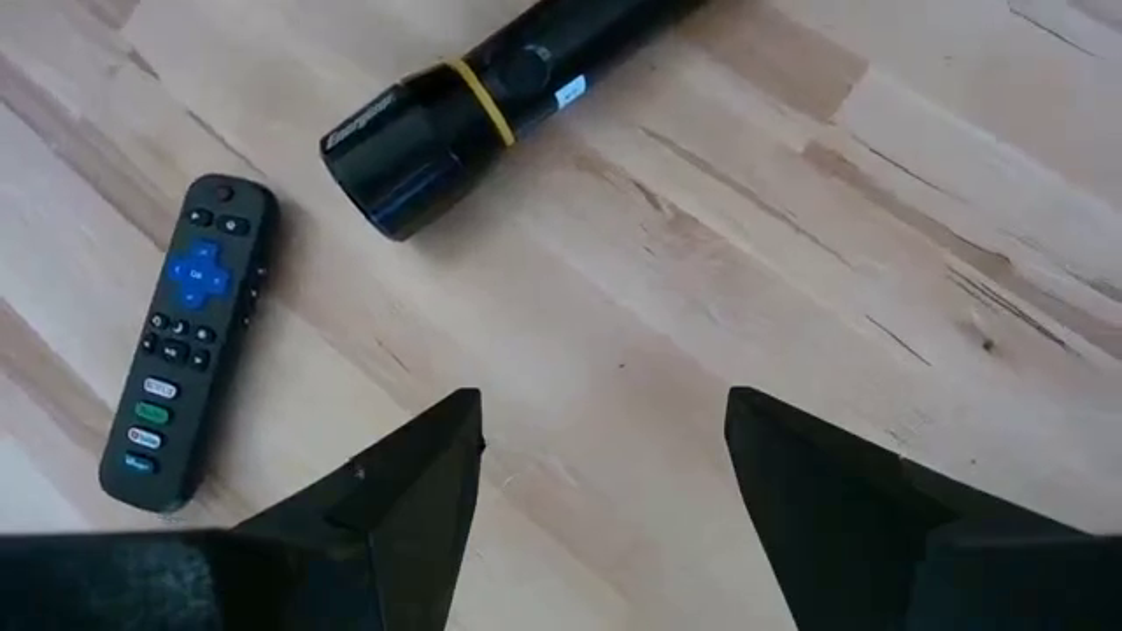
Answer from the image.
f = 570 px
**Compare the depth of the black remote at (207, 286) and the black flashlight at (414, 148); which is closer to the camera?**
The black flashlight

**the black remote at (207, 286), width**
Roughly 3.9 cm

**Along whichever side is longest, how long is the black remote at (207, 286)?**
Roughly 13.8 cm

